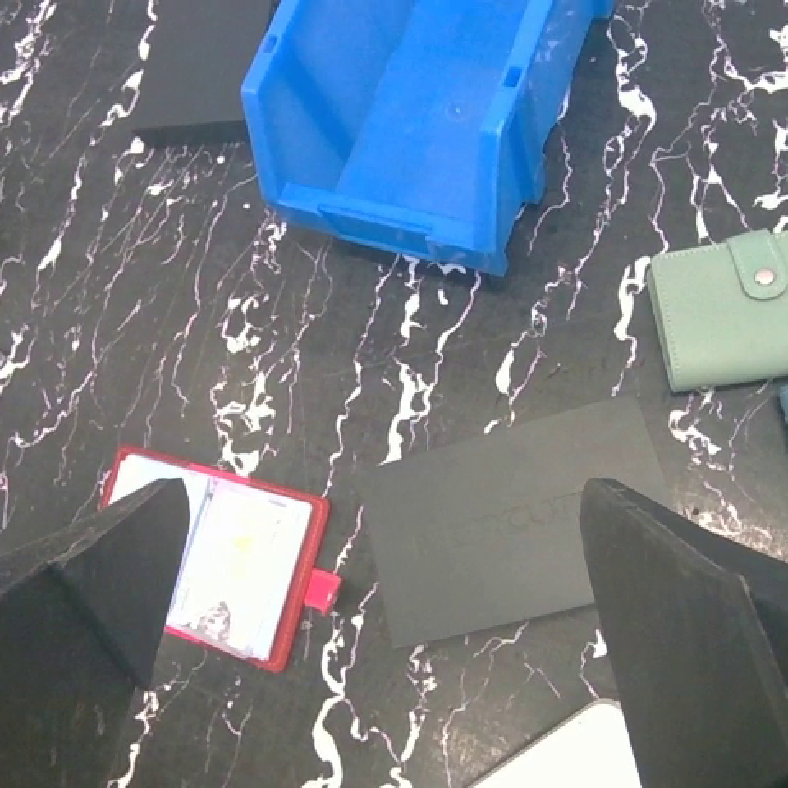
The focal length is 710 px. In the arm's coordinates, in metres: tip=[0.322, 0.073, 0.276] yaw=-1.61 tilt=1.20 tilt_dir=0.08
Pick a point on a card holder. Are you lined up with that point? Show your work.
Card holder: at (229, 558)
Spot straight below the gripper: (523, 570)
Offset right in the picture: about -0.178 m
Offset up in the picture: about 0.014 m
Picture right, in the arm's axes = (cos(yaw), sin(yaw)) = (cos(-1.61), sin(-1.61)) = (-0.039, -0.999)
Picture up, in the arm's axes = (-sin(yaw), cos(yaw)) = (0.999, -0.039)
Move = offset right * picture right + offset up * picture up = -0.178 * (-0.039, -0.999) + 0.014 * (0.999, -0.039) = (0.021, 0.177) m
Target = tip + move = (0.322, 0.073) + (0.021, 0.177) = (0.343, 0.250) m
Length of the move = sqrt(0.021^2 + 0.177^2) = 0.178 m
Lined up (within 0.02 m)? 0.178 >= 0.02, so no
